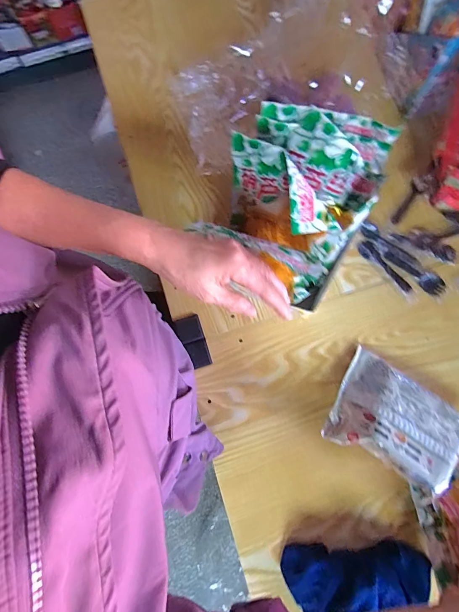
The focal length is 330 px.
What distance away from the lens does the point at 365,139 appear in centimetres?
37.3

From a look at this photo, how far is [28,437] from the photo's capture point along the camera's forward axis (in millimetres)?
136

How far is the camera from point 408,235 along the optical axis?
0.551 m

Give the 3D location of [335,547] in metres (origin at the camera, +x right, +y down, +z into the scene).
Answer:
(0.146, 0.332, 0.447)

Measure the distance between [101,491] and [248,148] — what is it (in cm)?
35.9

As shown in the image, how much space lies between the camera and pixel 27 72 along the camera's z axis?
5.086 feet

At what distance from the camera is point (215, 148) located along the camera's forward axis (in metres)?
0.572

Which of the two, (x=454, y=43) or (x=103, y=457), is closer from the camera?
(x=103, y=457)

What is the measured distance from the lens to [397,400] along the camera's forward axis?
0.458m

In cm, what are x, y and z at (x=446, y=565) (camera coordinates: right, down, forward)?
(27.5, 32.9, 41.2)

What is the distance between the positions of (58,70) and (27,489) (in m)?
2.020

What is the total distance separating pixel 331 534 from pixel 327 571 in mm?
44

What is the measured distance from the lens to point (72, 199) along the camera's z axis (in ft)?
1.016

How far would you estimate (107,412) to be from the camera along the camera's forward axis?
0.526ft

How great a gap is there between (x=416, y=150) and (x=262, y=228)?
1.295ft

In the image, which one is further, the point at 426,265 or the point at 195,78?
the point at 195,78

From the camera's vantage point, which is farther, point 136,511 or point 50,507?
point 136,511

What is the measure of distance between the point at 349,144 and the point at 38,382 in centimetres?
38.8

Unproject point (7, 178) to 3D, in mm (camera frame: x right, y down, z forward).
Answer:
(-201, -116, 295)

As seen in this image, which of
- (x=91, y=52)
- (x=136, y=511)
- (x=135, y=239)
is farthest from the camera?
(x=91, y=52)

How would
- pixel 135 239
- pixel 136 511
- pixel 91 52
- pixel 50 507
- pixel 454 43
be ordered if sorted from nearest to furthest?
pixel 50 507 < pixel 136 511 < pixel 135 239 < pixel 454 43 < pixel 91 52

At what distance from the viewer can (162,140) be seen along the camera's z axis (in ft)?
2.007

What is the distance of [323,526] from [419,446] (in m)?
0.177
